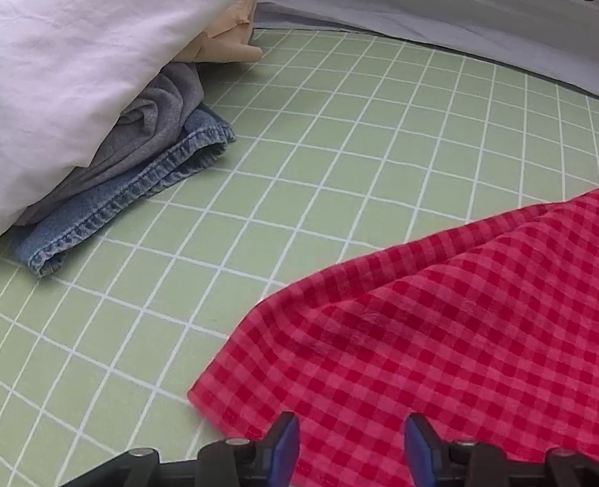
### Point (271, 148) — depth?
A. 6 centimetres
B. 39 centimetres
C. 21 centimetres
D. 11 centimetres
B

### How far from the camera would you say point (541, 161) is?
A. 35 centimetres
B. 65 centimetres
A

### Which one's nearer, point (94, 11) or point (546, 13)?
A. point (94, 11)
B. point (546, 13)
A

